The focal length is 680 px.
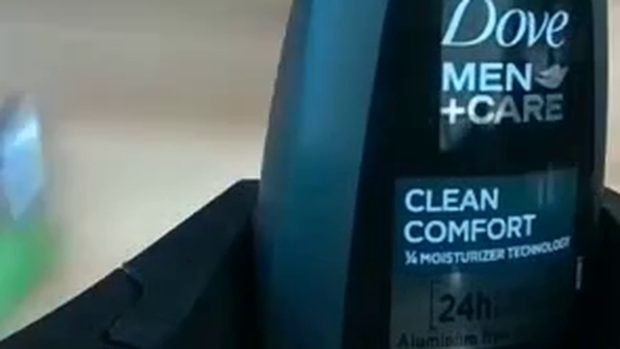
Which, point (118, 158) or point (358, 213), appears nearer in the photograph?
point (358, 213)

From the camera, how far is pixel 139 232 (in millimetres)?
288

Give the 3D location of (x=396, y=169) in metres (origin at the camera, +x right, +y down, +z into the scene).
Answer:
(0.009, -0.001, 0.072)

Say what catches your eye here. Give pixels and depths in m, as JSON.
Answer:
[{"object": "grey bottle", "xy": [457, 83], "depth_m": 0.071}]

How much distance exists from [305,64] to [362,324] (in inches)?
1.14

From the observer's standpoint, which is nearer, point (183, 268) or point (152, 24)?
point (183, 268)

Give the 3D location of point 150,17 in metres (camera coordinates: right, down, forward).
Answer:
(-0.062, -0.061, 0.269)

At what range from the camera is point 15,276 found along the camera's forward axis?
0.269 meters

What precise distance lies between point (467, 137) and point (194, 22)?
8.44 inches

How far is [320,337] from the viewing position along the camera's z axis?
7.8 cm

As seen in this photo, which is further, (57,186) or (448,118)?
(57,186)

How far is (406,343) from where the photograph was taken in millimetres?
75

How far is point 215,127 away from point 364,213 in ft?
0.690

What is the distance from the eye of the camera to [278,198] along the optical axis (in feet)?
0.260

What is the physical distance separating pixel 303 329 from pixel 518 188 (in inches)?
1.12

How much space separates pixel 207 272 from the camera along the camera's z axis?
0.249 ft

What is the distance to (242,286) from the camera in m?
0.086

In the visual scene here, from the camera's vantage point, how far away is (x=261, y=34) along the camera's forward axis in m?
0.270
